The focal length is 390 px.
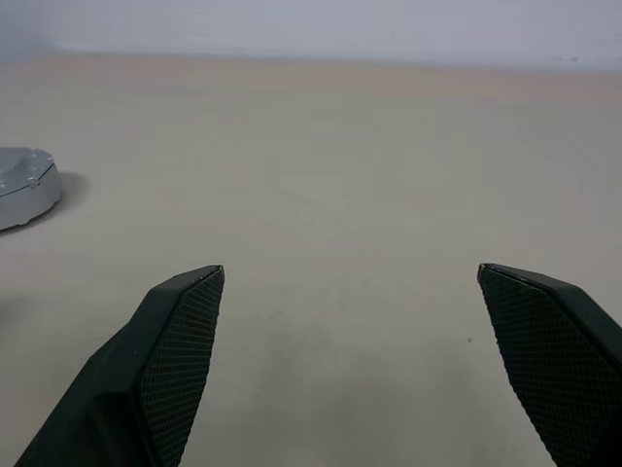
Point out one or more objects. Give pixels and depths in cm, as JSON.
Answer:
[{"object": "housing", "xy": [22, 184], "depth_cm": 23.1}]

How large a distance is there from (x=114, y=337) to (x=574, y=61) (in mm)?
719

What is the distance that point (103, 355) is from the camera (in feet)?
0.205

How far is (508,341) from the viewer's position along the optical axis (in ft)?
0.291

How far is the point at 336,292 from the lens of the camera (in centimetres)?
19.2

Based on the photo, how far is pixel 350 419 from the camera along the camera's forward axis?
134mm

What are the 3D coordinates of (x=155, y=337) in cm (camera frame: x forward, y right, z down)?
(6.5, -2.6, 1.7)

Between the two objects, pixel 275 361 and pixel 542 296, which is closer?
pixel 542 296

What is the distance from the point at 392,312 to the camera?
0.178 m

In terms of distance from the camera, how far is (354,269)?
206 millimetres

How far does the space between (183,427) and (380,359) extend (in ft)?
0.314

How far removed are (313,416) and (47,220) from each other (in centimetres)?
22.8

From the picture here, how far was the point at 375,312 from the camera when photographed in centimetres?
17.9

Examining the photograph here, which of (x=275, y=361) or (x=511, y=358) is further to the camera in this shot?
(x=275, y=361)

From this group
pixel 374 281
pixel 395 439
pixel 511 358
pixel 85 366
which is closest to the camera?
pixel 85 366

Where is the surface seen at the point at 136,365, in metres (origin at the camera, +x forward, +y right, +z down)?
(0.060, -0.027, 0.020)

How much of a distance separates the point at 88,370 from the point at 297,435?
0.089 m

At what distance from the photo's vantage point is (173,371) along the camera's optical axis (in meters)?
0.069
